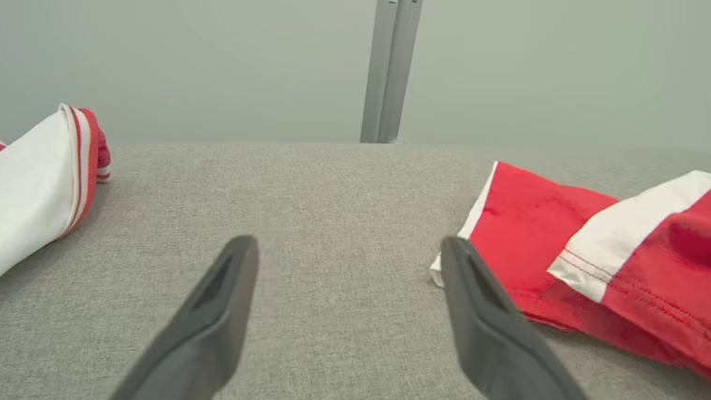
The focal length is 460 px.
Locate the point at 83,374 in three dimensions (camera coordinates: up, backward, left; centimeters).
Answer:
(-7.7, -19.0, 12.0)

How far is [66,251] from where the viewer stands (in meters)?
0.25

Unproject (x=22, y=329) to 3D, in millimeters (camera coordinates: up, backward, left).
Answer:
(-61, -204, 158)

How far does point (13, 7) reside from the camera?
0.52 meters

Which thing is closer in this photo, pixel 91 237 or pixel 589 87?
pixel 91 237

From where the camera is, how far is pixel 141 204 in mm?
300

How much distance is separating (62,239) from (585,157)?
479 mm

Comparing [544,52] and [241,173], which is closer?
[241,173]

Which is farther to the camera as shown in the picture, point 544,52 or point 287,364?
point 544,52

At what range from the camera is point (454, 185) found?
0.39m

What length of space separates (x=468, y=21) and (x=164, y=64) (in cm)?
44.1

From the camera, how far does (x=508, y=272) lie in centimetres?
27.5

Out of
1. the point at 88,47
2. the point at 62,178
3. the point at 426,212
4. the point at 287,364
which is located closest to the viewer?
the point at 287,364

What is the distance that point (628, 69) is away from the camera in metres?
0.81

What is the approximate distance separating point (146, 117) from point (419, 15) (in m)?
0.41

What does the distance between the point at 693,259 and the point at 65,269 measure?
0.34 meters

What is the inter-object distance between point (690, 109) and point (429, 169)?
0.76 meters

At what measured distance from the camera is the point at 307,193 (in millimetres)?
342

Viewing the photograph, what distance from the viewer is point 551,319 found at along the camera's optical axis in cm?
24.7

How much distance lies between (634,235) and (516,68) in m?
0.56

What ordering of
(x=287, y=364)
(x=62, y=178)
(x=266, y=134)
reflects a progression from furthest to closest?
(x=266, y=134) > (x=62, y=178) > (x=287, y=364)

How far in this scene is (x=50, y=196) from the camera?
23.9cm

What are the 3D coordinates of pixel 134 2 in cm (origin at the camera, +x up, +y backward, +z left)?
(24.5, -56.0, 27.3)
